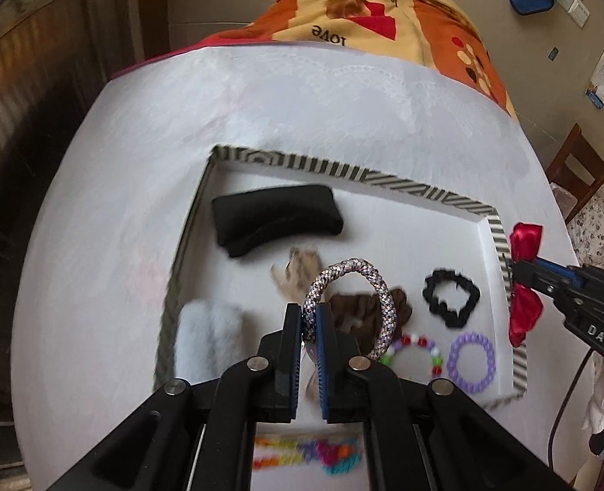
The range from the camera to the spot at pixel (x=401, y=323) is 20.1 cm.
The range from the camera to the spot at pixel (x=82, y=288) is 17.6 cm.
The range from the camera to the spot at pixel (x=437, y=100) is 30.1 cm.
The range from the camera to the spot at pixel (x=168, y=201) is 22.8 cm.
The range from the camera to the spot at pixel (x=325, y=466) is 15.1 cm.
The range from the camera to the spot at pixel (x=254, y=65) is 26.5 cm.
